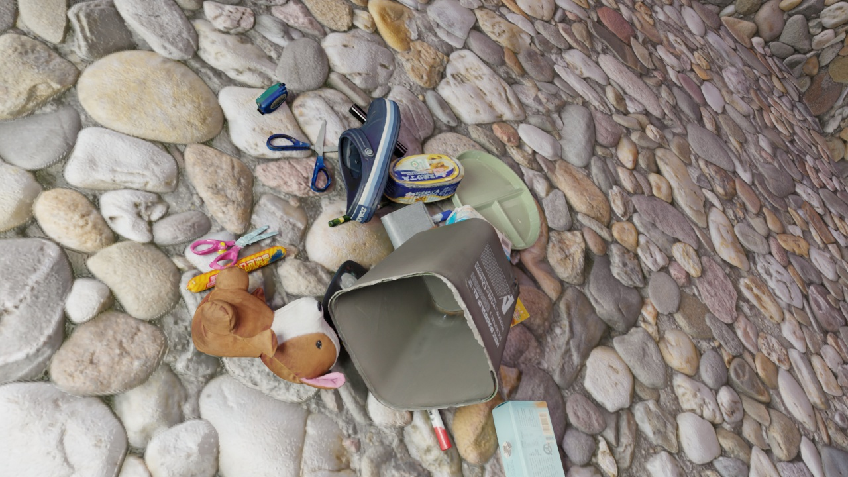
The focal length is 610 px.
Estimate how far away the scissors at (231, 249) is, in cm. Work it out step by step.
Edge pixels: (185, 252), (278, 233)
Actual size across the view ≈ 13.4 cm
Apparent size = √((278 - 185)² + (252 - 233)²) = 95 px
Depth = focal length · actual size / apparent size = 610 · 13.4 / 95 = 86.0 cm
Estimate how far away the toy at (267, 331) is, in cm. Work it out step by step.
Edge pixels: (191, 327), (345, 378)
Actual size across the view ≈ 20.7 cm
Apparent size = √((345 - 191)² + (378 - 327)²) = 162 px
Depth = focal length · actual size / apparent size = 610 · 20.7 / 162 = 77.9 cm
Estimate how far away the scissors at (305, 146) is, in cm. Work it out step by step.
Edge pixels: (266, 146), (336, 147)
Actual size across the view ≈ 11.7 cm
Apparent size = √((336 - 266)² + (147 - 146)²) = 70 px
Depth = focal length · actual size / apparent size = 610 · 11.7 / 70 = 102.0 cm
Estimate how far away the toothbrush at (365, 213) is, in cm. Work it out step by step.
Edge pixels: (327, 222), (393, 204)
Actual size across the view ≈ 11.6 cm
Apparent size = √((393 - 327)² + (222 - 204)²) = 68 px
Depth = focal length · actual size / apparent size = 610 · 11.6 / 68 = 104.1 cm
